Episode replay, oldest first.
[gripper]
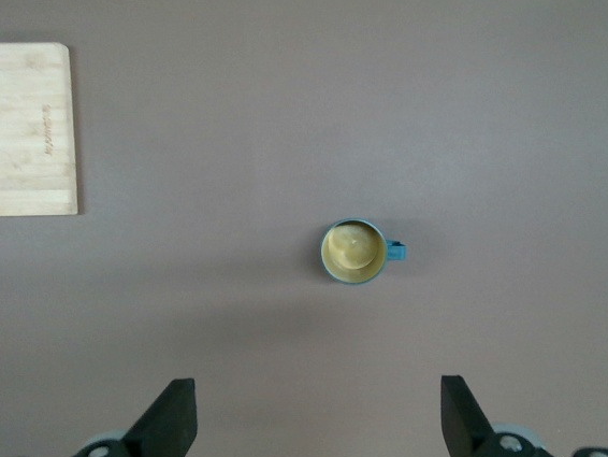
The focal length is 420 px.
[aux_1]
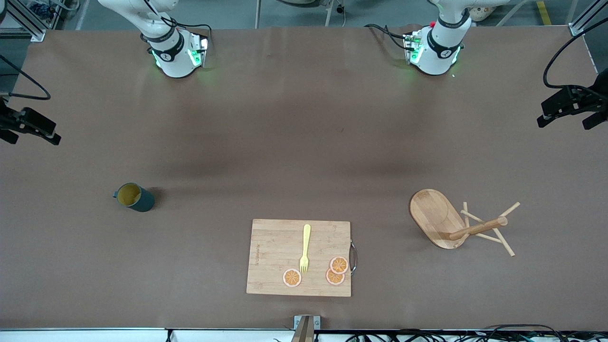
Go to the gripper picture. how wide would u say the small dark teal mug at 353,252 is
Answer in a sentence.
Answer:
Width-wise, the small dark teal mug at 353,252 comes in at 96 millimeters.
